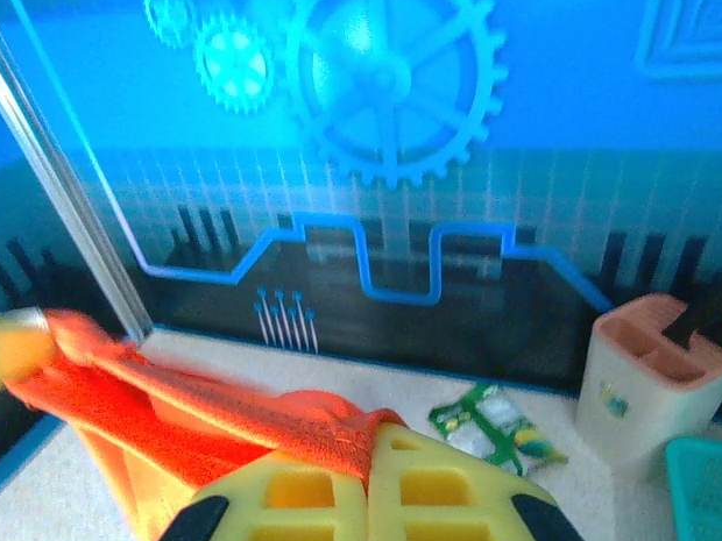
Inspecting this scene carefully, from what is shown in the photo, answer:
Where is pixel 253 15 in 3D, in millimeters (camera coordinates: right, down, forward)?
(-133, -315, 563)

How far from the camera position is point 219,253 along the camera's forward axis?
2.700 feet

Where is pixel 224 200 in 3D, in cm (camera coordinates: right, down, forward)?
(-22.5, -11.5, 75.0)

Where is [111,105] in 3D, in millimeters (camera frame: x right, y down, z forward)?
(-391, -259, 710)

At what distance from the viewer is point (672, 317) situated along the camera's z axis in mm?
563

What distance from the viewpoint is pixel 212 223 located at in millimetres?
787

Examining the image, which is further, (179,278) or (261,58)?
(179,278)

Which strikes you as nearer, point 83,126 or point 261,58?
point 261,58

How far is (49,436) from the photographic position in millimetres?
786

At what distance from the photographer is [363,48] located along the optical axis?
1.789 ft

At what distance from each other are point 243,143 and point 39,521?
63.2 cm

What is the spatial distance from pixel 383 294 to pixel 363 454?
68.2 centimetres

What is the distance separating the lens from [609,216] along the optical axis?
563 millimetres

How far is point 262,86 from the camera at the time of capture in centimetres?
61.5

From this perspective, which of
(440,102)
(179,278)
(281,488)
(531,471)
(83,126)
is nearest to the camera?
(281,488)

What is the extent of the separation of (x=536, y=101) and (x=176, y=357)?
783mm

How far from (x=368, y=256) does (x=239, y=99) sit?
0.967 feet

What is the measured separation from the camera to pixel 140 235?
2.835 ft

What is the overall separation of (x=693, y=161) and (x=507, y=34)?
0.248 metres

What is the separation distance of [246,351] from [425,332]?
1.199 ft

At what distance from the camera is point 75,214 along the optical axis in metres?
0.839

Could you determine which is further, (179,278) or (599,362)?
(179,278)

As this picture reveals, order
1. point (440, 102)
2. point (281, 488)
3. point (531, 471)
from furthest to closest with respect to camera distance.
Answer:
point (531, 471), point (440, 102), point (281, 488)
